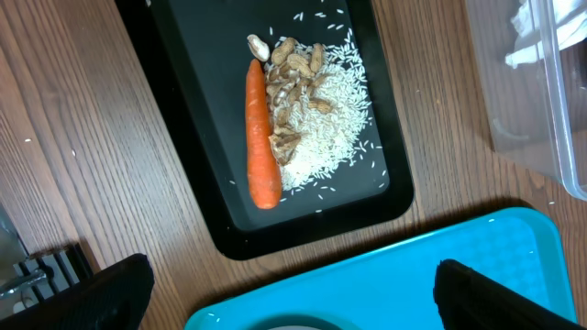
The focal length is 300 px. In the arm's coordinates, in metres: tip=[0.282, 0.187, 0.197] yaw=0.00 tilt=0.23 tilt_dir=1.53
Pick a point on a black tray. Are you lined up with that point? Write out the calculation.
Black tray: pixel (188, 33)
Where the gripper would land: (292, 159)
Error right in the picture ~ -0.094 m
Error up in the picture ~ 0.110 m
Picture right, in the arm's axes = (cos(yaw), sin(yaw)) = (cos(0.00), sin(0.00)) = (1.000, 0.000)
Picture up, in the arm's axes = (-sin(yaw), cos(yaw)) = (0.000, 1.000)
Move = error right * picture right + error up * picture up = -0.094 * (1.000, 0.000) + 0.110 * (0.000, 1.000) = (-0.094, 0.110) m
Target = tip + move = (0.282, 0.187) + (-0.094, 0.110) = (0.188, 0.297) m
Length of the move = sqrt((-0.094)**2 + 0.110**2) = 0.145 m
Lined up (within 0.02 m)? 0.145 >= 0.02, so no
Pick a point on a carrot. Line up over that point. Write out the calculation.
Carrot: pixel (263, 174)
Where the gripper would land: (292, 159)
Error right in the picture ~ -0.025 m
Error up in the picture ~ -0.014 m
Picture right, in the arm's axes = (cos(yaw), sin(yaw)) = (cos(0.00), sin(0.00)) = (1.000, 0.000)
Picture up, in the arm's axes = (-sin(yaw), cos(yaw)) = (0.000, 1.000)
Move = error right * picture right + error up * picture up = -0.025 * (1.000, 0.000) + (-0.014) * (0.000, 1.000) = (-0.025, -0.014) m
Target = tip + move = (0.282, 0.187) + (-0.025, -0.014) = (0.257, 0.173) m
Length of the move = sqrt((-0.025)**2 + (-0.014)**2) = 0.029 m
Already lined up (within 0.02 m)? 0.029 >= 0.02, so no
